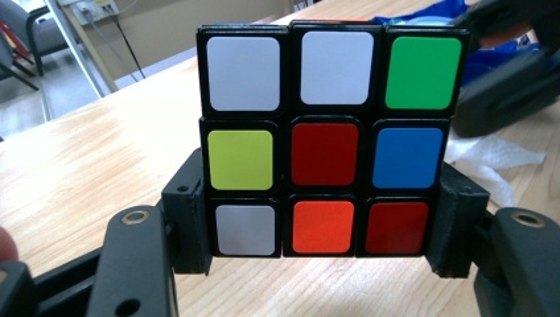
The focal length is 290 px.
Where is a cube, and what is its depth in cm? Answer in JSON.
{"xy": [326, 141], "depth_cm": 7.4}
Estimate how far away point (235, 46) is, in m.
0.068
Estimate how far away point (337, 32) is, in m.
0.066
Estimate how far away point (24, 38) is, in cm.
272.5
